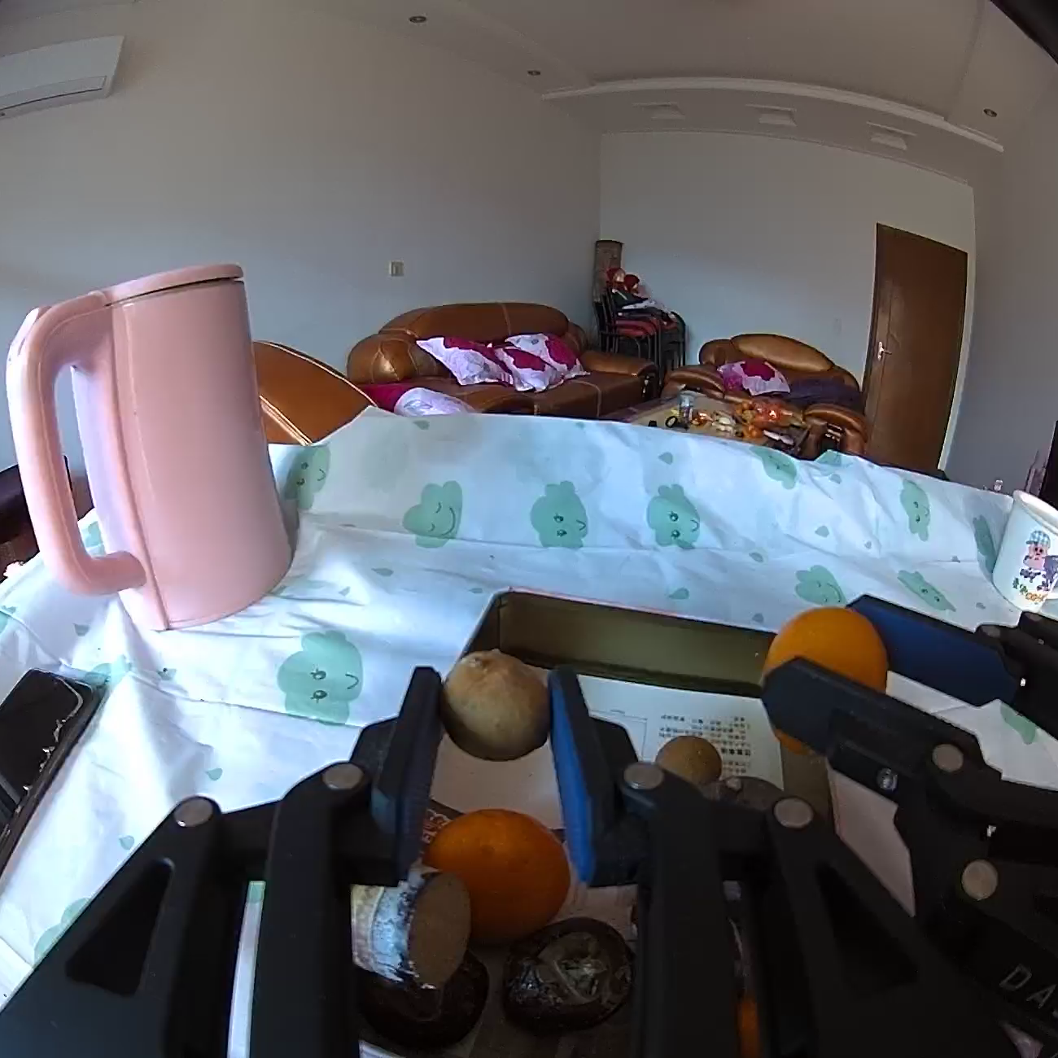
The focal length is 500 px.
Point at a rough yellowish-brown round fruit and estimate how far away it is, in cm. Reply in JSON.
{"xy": [496, 703], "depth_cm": 10.5}
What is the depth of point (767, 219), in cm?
303.4
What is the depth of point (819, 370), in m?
3.047
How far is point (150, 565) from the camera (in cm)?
24.9
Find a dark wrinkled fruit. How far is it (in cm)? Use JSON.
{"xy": [569, 975], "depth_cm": 10.1}
